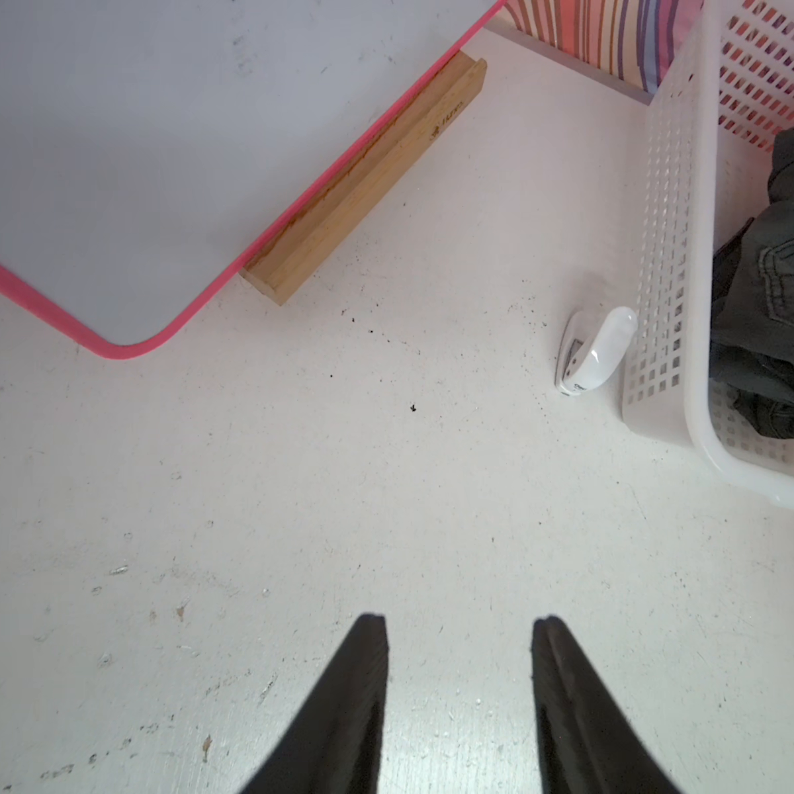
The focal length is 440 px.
What's the sideways correction so the jaws line up with the pink-rimmed whiteboard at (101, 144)?
left 102mm
The pink-rimmed whiteboard: how far in front of the fingers, along the direction the hand points?
81mm
Does the hand have to go higher or lower in its camera image to point at the pink-rimmed whiteboard?
up
